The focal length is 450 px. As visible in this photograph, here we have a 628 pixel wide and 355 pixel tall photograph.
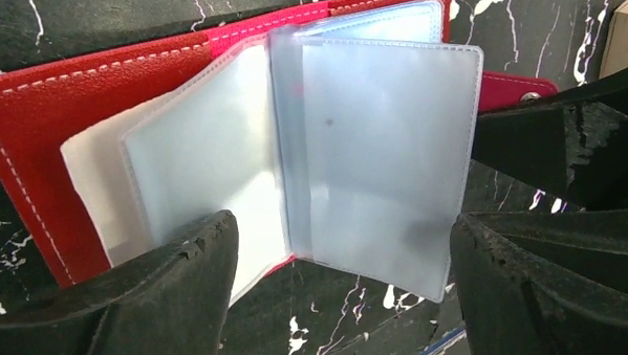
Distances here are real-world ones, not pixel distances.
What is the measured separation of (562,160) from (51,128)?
0.191 m

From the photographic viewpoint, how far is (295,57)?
0.140 meters

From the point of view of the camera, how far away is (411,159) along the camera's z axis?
14.3 cm

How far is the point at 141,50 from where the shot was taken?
4.76 inches

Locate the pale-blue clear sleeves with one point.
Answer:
(385, 160)

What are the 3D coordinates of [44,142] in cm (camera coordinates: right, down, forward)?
(-6.8, -0.9, 12.0)

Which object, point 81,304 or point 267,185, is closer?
point 81,304

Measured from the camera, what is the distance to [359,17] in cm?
15.1

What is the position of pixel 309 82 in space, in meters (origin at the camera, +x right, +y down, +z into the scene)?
(-0.001, -0.030, 0.143)

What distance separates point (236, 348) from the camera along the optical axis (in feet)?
0.688

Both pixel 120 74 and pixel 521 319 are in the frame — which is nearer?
pixel 521 319

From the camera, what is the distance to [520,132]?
192 millimetres

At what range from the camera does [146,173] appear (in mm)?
122

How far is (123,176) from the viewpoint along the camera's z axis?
0.421 feet

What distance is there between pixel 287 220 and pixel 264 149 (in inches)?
1.36

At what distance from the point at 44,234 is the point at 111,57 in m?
0.053

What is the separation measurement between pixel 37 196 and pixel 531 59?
22.8cm

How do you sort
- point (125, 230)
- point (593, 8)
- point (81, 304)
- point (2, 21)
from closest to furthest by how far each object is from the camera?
point (81, 304) < point (2, 21) < point (125, 230) < point (593, 8)
